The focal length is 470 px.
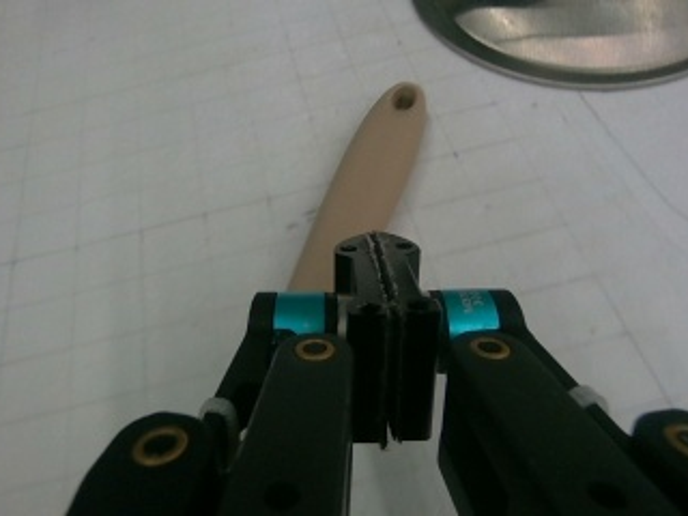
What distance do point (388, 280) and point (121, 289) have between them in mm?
107

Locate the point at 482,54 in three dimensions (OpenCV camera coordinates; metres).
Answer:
(0.057, -0.083, 0.193)

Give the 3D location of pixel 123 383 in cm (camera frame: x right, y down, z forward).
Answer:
(-6.7, 3.8, 13.8)

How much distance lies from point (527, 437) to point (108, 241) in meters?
0.154

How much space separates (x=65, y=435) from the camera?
0.132m

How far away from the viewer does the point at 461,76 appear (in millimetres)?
192

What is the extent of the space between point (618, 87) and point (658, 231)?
6.4 centimetres

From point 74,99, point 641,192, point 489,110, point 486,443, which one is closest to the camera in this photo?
point 486,443

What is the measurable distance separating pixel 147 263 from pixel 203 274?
0.021m

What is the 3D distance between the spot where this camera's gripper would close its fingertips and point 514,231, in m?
0.068

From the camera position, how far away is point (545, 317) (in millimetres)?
140

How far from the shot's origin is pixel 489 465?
61 millimetres

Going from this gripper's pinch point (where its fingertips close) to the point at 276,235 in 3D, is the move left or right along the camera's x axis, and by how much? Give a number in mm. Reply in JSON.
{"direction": "left", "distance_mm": 27}

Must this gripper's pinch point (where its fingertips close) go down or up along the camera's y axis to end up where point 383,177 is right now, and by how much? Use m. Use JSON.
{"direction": "up", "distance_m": 0.034}

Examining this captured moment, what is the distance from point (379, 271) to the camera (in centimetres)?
9.0

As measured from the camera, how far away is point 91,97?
0.202 meters

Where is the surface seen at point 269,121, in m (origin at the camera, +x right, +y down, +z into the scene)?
(-0.030, -0.055, 0.187)

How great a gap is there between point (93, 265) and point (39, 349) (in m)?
0.032

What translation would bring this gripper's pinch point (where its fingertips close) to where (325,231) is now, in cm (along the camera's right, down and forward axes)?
(-1.0, -1.5, 3.0)

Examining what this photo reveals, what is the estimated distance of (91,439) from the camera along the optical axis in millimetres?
131

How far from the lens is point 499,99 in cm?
18.3

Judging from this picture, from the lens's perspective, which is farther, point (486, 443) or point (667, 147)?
point (667, 147)

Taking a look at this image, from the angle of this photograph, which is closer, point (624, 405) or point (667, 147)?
point (624, 405)

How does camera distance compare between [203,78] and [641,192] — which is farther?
[203,78]

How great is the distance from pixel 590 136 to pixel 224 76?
0.487ft

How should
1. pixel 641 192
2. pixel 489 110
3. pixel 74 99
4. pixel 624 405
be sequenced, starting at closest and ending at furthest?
pixel 624 405 → pixel 641 192 → pixel 489 110 → pixel 74 99

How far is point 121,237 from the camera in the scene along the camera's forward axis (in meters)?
0.164
